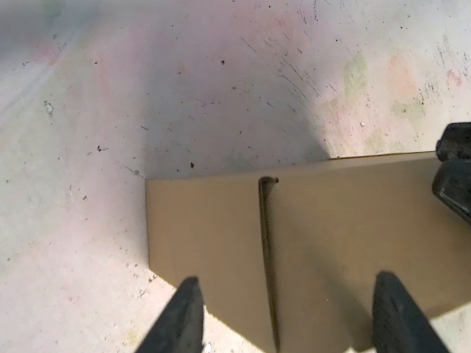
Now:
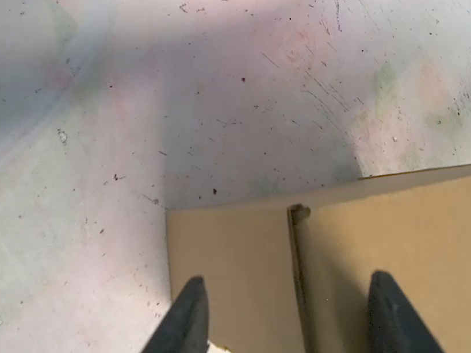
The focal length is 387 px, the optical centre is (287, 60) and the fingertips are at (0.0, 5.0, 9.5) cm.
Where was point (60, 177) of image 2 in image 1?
[46, 146]
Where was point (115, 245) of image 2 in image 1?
[97, 210]
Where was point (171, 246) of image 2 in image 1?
[149, 213]
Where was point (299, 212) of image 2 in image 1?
[268, 183]
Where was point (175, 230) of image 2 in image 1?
[153, 198]
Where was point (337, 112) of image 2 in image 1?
[309, 97]
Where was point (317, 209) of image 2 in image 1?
[282, 174]
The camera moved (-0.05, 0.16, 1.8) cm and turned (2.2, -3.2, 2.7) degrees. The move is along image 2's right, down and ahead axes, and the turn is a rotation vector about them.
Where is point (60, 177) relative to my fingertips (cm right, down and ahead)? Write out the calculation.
Same point in image 1: (46, 146)
Lens distortion: small
Without the rotation = (46, 146) rotated by (-2.2, 3.2, -2.7) degrees = (77, 169)
Parallax in x = 77 − 60 = 17 px
Pixels from centre = 77 − 287 = -210 px
Depth = (focal length × move right − pixels from centre × move ahead) / parallax = (387 × (-0.05) − (-210) × 1.8) / 17 = (-19.35 − (-378)) / 17 = 358.65 / 17 = 21.1 cm
Right of the camera ≈ -12.4 cm
Down from the camera ≈ 5.9 cm
Offset = (right, down, depth) − fingertips = (-12.4, 5.9, 21.1) − (0.0, 5.0, 9.5) = (-12.4, 0.9, 11.6) cm
Between the fingers? no
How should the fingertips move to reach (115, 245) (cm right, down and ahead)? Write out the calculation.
Same point in image 1: (97, 210)
Lens distortion: small
Without the rotation = (97, 210) rotated by (-2.2, 3.2, -2.7) degrees = (128, 232)
Parallax in x = 128 − 115 = 13 px
Pixels from centre = 128 − 287 = -159 px
Depth = (focal length × move right − pixels from centre × move ahead) / parallax = (387 × (-0.05) − (-159) × 1.8) / 13 = (-19.35 − (-286.2)) / 13 = 266.85 / 13 = 20.5 cm
Right of the camera ≈ -9.1 cm
Down from the camera ≈ 9.1 cm
Offset = (right, down, depth) − fingertips = (-9.1, 9.1, 20.5) − (0.0, 5.0, 9.5) = (-9.1, 4.1, 11.0) cm
Between the fingers? no
